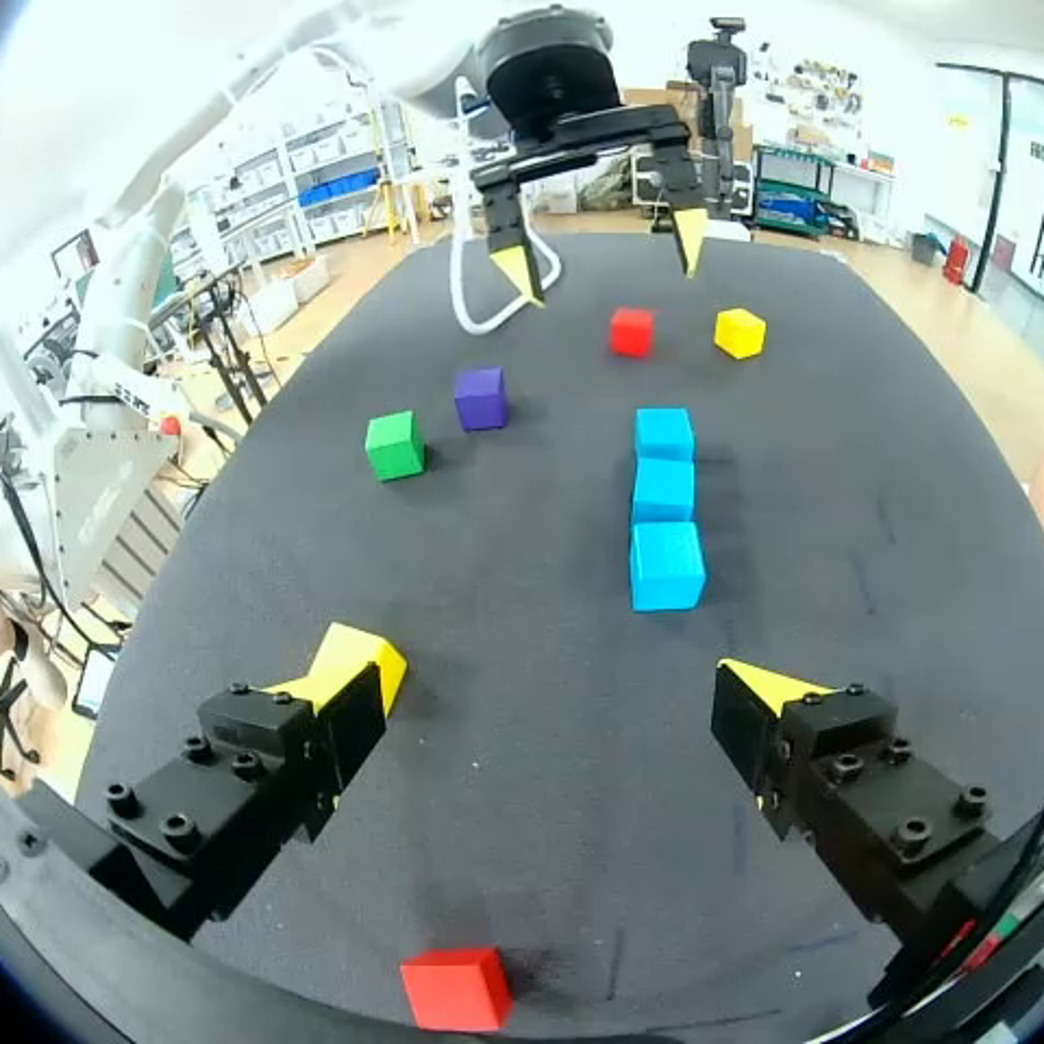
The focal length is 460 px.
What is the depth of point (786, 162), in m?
2.864
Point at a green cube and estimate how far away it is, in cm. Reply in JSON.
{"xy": [392, 436], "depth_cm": 26.5}
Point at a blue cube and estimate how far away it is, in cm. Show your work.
Location: (668, 564)
Endpoints: (668, 523), (668, 610)
Size in pixels = 610 - 523 = 87 px
Actual size ≈ 4.0 cm
Distance = focal length × actual size / size in pixels = 460 × 4.0 / 87 = 21.1 cm
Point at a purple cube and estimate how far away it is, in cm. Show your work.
Location: (479, 390)
Endpoints: (478, 371), (484, 430)
Size in pixels = √((484 - 478)² + (430 - 371)²) = 59 px
Actual size ≈ 4.0 cm
Distance = focal length × actual size / size in pixels = 460 × 4.0 / 59 = 31.2 cm
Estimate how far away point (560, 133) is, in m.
0.204
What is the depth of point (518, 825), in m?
0.151
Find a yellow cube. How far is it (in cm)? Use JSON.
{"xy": [740, 331], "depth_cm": 33.6}
